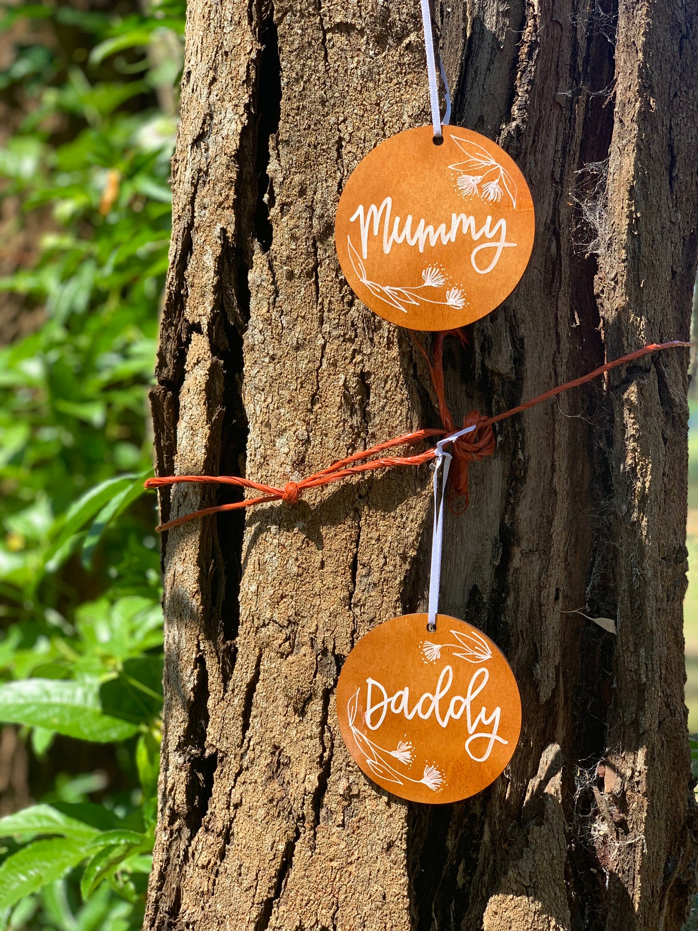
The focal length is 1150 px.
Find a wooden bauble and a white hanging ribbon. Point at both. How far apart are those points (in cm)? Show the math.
Wooden bauble: at (437, 226), depth ~ 50.5 cm
White hanging ribbon: at (440, 523), depth ~ 51.5 cm
Difference in the image plane ~ 13.0 cm
Depth difference = 51.5 - 50.5 = 1.0 cm
Distance = sqrt(difference in the image plane**2 + depth difference**2) = sqrt(13.0**2 + 1.0**2) = 13.0 cm
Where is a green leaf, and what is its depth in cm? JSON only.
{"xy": [85, 513], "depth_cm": 75.9}
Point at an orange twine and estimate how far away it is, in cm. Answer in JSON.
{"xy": [356, 465], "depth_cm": 52.2}
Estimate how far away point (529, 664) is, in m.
0.544
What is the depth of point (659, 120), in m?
0.567
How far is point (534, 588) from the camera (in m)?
0.547
